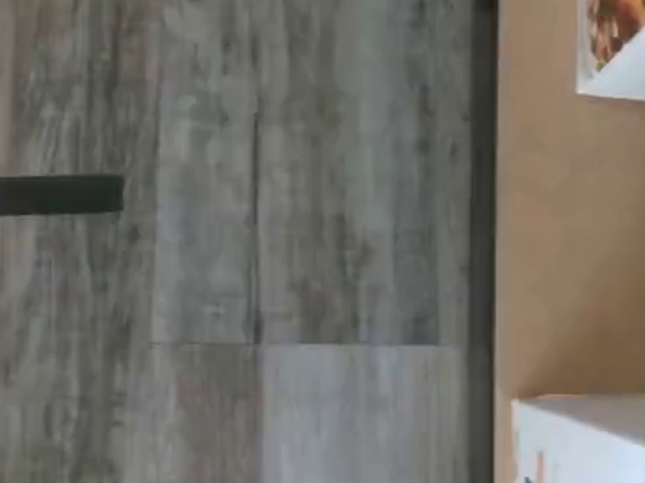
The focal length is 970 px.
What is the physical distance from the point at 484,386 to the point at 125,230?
185mm

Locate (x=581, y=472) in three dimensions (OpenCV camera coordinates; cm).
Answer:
(7.0, 6.2, 26.3)

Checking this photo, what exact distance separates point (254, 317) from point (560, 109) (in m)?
0.171

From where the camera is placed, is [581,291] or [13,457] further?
[13,457]

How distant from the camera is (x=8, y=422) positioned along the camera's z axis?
45.8 cm

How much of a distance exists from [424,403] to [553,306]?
0.316 ft

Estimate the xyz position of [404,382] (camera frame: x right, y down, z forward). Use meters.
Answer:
(0.039, 0.066, 0.457)

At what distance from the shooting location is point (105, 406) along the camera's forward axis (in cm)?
45.7

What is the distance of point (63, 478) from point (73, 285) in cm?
8.8

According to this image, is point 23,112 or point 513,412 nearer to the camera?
point 513,412

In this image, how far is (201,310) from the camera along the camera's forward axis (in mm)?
462

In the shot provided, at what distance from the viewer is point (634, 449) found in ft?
0.703

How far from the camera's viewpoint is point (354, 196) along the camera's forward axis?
0.468 meters

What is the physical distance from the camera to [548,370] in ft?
1.260

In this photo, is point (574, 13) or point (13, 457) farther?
point (13, 457)

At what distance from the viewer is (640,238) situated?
38.7 centimetres

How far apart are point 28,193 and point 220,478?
163 mm

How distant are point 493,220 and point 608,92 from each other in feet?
0.325

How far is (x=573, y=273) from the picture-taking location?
1.271ft

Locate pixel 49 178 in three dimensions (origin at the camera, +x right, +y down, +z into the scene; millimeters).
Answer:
(-131, -30, 472)

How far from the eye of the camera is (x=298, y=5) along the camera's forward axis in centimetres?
47.9
